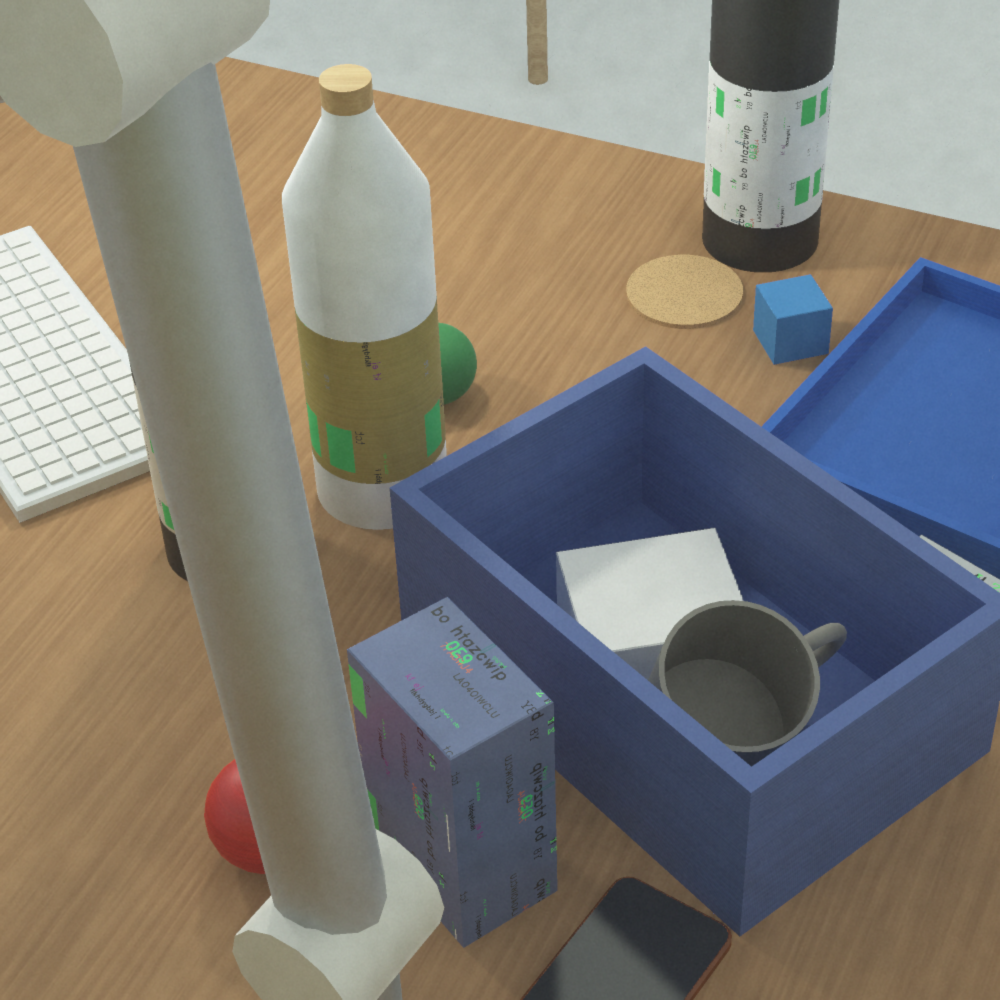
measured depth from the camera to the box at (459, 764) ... 1.03 m.
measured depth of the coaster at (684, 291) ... 1.54 m.
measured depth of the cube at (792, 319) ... 1.46 m.
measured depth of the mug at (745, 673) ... 1.21 m.
